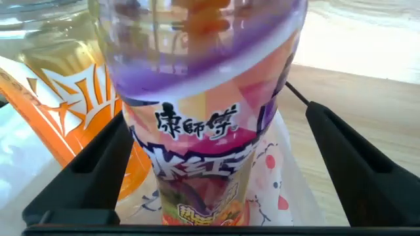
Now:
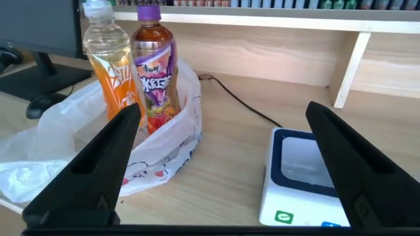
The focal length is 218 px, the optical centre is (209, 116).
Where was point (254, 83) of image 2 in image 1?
[332, 81]
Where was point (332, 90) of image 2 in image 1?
out of view
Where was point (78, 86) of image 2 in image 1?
hidden
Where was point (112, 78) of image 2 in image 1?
[53, 110]
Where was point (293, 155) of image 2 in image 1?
out of view
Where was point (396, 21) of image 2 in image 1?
out of view
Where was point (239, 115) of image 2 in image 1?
hidden
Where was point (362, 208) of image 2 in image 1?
on the gripper
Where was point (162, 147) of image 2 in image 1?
out of view
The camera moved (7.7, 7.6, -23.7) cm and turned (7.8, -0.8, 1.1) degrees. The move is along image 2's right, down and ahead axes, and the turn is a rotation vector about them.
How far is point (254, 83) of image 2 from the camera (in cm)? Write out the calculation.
Match in image 1: (332, 81)
Lens distortion: small
Without the rotation = (332, 81) rotated by (-7.8, 0.8, -1.1) degrees = (334, 108)
Parallax in x = 334 - 254 = 80 px
Pixels from centre = 334 - 209 = 125 px
Depth = (focal length * move right - pixels from centre * move ahead) / parallax = (218 * 7.7 - 125 * (-23.7)) / 80 = (1678.6 - (-2962.5)) / 80 = 4641.1 / 80 = 58.0 cm
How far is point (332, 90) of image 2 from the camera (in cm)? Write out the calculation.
Match in image 1: out of view, so can't triangulate
Depth: about 49.7 cm
